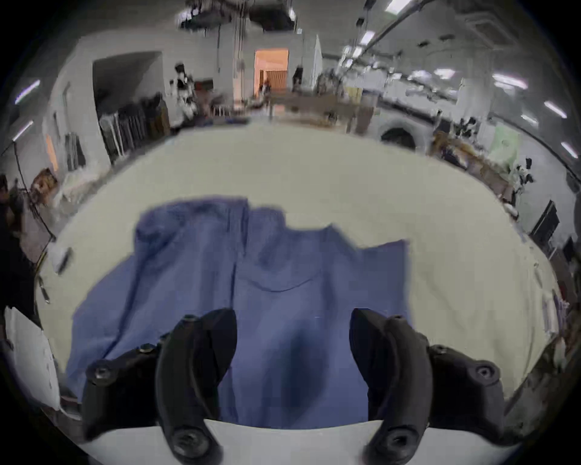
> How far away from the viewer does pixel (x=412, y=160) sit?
21.1in
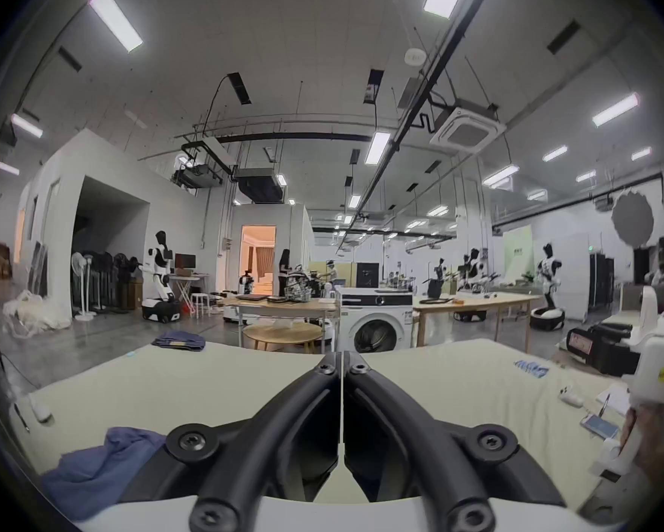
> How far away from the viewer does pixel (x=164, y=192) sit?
160.1in
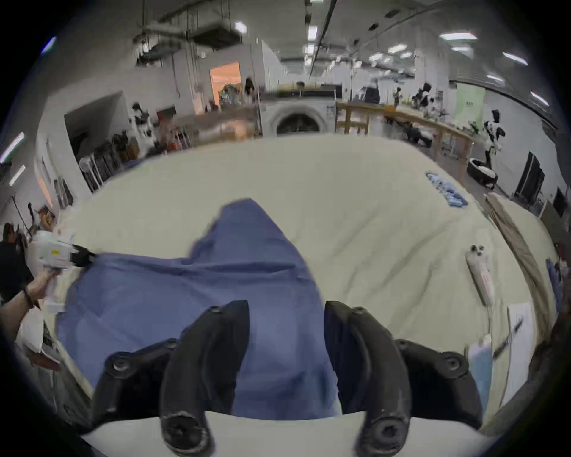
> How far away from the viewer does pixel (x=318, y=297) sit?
8.0in
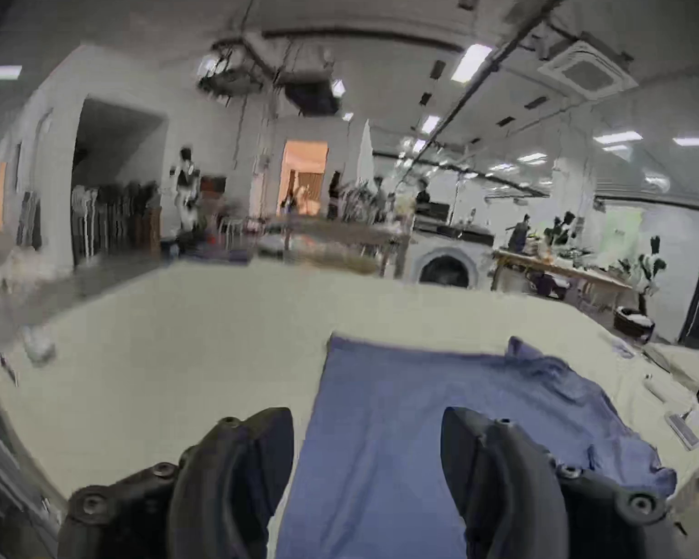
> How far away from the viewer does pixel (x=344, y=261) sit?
80.5in
